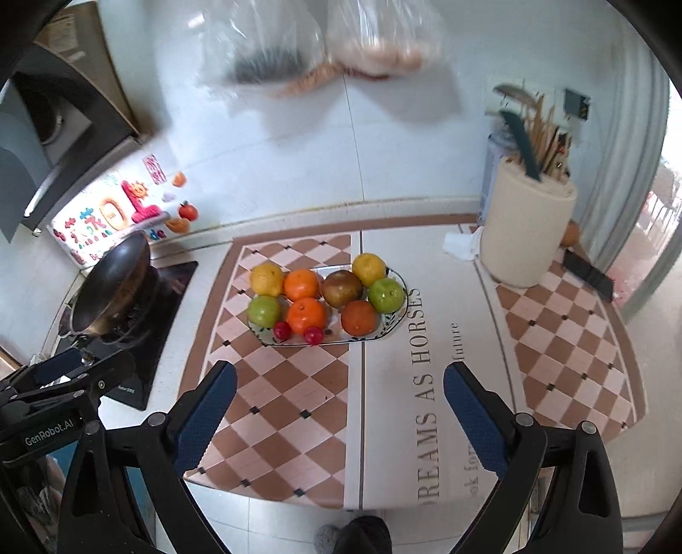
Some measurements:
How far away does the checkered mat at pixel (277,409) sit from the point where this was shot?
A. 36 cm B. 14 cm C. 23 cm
A
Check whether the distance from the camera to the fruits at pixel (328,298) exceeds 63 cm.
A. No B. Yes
A
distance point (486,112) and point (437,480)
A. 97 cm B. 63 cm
B
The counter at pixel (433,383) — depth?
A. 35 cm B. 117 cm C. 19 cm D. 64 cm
A
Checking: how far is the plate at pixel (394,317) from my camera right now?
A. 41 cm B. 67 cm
A
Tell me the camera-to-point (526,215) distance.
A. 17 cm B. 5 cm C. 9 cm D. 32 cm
D
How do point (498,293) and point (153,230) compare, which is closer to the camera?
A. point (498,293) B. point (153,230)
A
